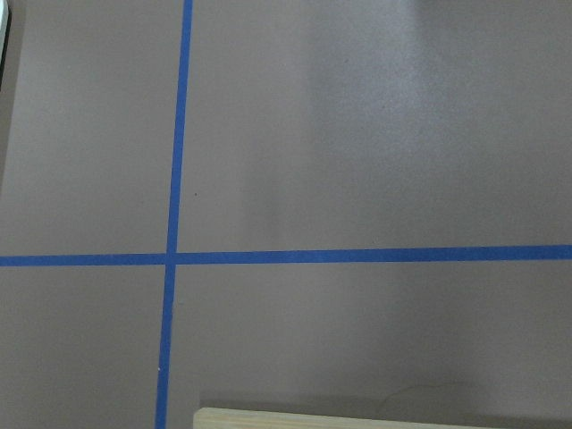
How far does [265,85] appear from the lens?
1.216ft

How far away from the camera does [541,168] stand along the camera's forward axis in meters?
0.301

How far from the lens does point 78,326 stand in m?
0.378

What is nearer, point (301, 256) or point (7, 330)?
point (301, 256)

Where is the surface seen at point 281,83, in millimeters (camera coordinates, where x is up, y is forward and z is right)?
(115, 367, -5)

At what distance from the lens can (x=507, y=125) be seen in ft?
1.025

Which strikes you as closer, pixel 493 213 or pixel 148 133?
pixel 493 213

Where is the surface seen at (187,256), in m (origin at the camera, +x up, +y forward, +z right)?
(-0.038, 0.362, -0.087)

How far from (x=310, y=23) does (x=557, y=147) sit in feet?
0.739

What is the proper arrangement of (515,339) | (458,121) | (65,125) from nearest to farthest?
(515,339) < (458,121) < (65,125)

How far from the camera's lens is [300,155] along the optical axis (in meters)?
0.351

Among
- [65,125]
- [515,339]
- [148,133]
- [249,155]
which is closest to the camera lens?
[515,339]

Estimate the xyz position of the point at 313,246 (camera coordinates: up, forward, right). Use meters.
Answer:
(-0.027, 0.334, 0.021)

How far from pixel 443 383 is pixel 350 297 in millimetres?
88

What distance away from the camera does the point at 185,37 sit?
403 millimetres

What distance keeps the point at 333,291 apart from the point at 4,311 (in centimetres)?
32.5

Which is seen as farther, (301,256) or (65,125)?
(65,125)

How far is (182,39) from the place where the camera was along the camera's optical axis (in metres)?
0.403

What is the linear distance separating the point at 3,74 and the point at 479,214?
0.507 m

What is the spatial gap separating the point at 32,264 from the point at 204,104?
0.753 feet

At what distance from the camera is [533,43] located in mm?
318

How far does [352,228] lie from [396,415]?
140 millimetres

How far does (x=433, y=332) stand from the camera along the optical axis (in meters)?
0.301
